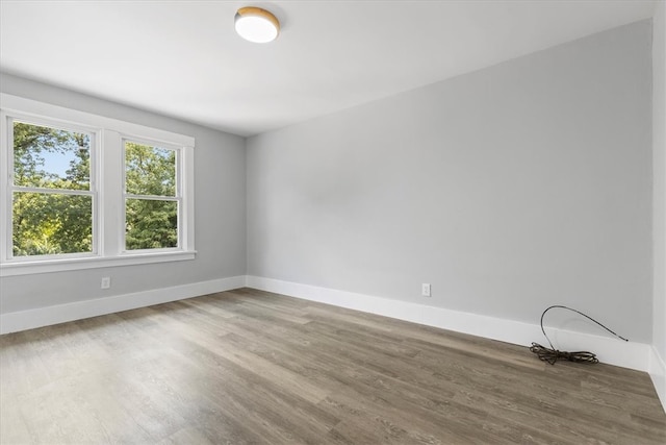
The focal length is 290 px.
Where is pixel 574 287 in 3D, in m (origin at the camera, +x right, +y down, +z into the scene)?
(1.90, 0.51, 2.28)

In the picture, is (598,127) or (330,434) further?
(598,127)

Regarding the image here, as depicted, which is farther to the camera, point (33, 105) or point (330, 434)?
point (33, 105)

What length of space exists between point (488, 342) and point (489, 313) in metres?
0.25

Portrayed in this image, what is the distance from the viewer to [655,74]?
6.43 feet

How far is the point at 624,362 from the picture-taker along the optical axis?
2.08 metres

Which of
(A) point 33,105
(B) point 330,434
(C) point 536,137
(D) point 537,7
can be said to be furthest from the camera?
(A) point 33,105

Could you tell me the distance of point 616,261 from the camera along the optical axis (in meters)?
2.13

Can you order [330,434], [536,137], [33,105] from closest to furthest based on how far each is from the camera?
[330,434] → [536,137] → [33,105]

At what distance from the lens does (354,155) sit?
3559 millimetres

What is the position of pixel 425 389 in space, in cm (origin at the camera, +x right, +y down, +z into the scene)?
(58, 105, 183)

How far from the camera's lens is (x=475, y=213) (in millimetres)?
2723

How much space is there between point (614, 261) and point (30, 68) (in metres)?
5.16

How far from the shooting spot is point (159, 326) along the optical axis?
2941 mm

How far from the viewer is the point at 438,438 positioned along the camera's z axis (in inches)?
55.6

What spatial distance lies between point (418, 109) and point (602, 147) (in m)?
1.55

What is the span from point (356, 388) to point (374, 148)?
2.48 meters

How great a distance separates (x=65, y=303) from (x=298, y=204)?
2803 mm

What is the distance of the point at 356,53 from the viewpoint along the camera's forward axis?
245 centimetres

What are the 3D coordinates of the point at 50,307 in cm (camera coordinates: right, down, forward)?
(-289, 87, 297)

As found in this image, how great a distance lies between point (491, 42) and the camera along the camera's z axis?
2.29m

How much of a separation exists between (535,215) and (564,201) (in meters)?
0.22

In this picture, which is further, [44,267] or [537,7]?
[44,267]
